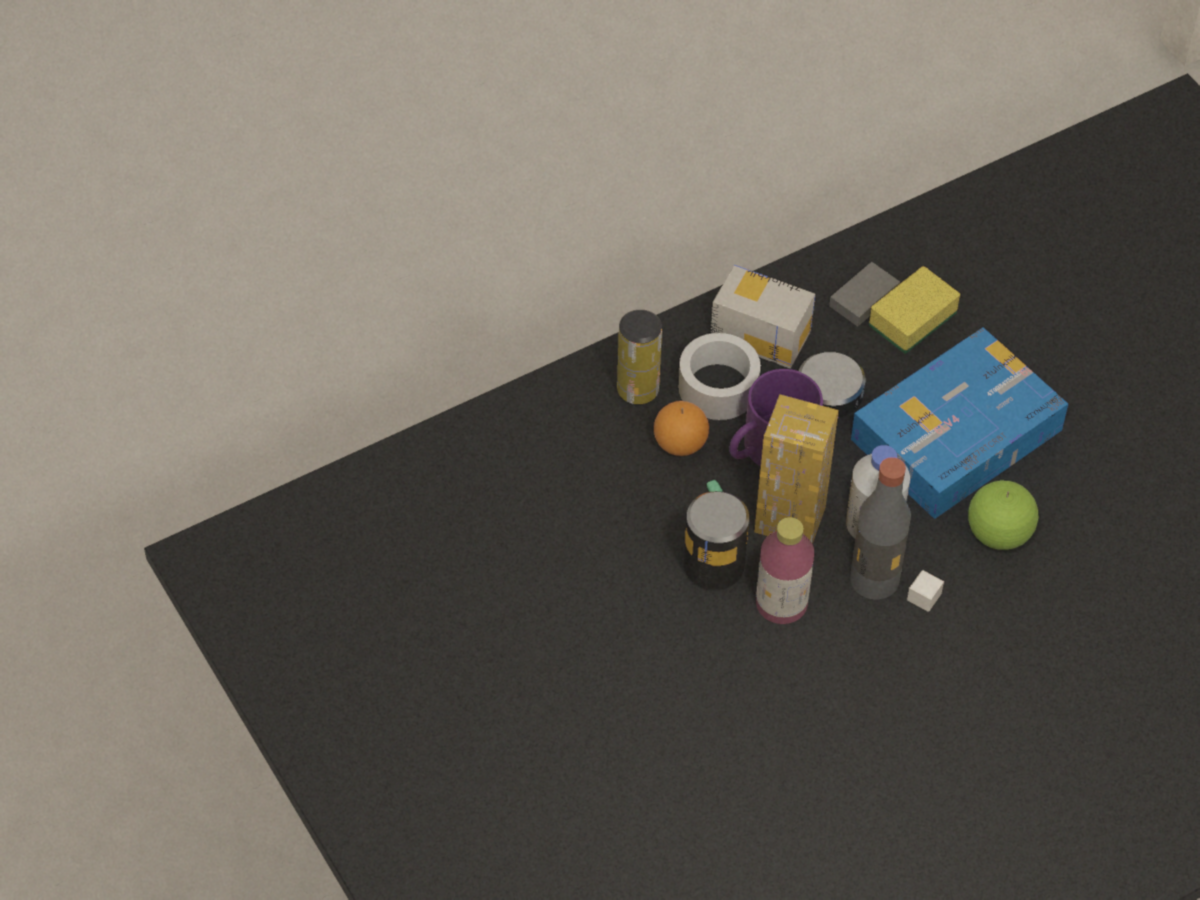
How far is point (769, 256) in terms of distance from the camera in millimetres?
4882

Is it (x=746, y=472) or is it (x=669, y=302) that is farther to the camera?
(x=669, y=302)

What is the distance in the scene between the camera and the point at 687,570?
352.1 centimetres

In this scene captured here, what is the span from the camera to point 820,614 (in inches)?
137.97

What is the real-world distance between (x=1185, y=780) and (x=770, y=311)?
30.86 inches

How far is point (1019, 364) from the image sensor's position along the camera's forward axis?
365.8 centimetres

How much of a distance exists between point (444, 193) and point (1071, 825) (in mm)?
1999

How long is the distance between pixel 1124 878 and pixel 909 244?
949 mm

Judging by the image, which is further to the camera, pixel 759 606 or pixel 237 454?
pixel 237 454

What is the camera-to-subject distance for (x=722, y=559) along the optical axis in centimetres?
346.5

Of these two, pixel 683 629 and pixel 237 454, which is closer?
pixel 683 629

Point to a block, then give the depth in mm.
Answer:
(925, 590), 3492 mm

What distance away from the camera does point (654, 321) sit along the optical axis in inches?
141.46

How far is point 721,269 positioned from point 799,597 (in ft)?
4.87

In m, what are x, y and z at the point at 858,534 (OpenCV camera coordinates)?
(0.305, 0.100, 3.446)

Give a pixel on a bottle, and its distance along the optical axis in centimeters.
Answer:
(785, 573), 340.8 centimeters

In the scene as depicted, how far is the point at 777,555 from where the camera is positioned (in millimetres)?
3402

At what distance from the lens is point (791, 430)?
134.41 inches

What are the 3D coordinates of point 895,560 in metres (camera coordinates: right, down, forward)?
(0.350, 0.131, 3.458)
